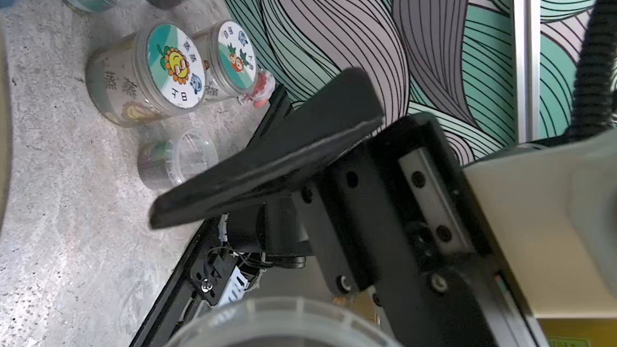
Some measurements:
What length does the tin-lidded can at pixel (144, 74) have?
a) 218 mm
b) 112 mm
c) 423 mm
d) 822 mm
b
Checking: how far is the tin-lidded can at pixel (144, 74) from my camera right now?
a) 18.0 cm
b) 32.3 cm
b
